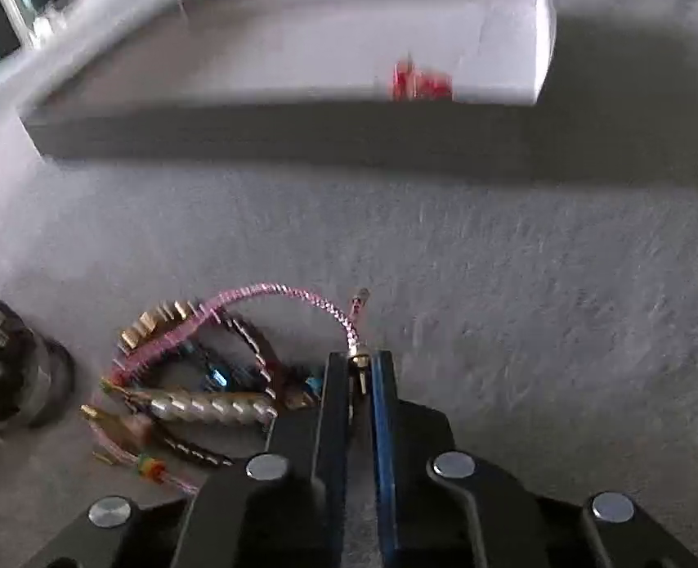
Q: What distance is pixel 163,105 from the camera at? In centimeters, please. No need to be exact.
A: 20 centimeters.
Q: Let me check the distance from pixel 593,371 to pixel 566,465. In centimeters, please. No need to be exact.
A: 3 centimeters.
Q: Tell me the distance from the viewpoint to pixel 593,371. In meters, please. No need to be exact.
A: 0.13 meters.
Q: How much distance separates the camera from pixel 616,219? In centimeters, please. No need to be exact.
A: 16 centimeters.
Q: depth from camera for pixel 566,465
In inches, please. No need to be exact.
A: 4 inches.
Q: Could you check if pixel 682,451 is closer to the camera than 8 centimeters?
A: No.
